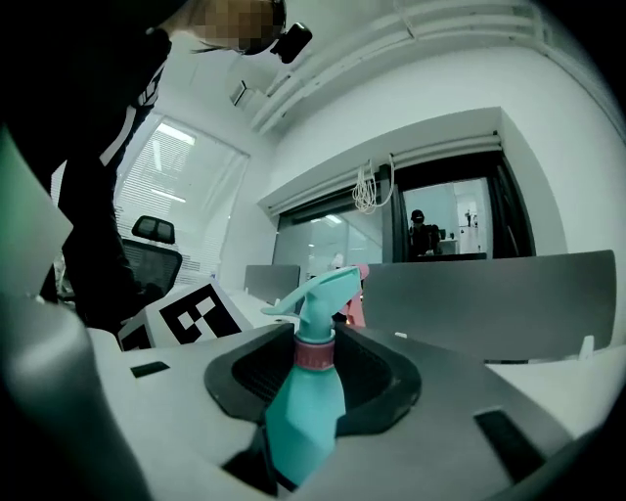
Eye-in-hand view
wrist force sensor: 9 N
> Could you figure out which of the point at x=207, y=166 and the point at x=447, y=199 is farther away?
the point at x=207, y=166
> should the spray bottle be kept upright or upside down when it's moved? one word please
upright
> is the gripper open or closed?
closed around something
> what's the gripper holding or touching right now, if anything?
it looks like it has a teal spray bottle between its black fingers.
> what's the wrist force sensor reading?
9 N
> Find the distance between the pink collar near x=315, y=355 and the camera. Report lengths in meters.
0.088 meters
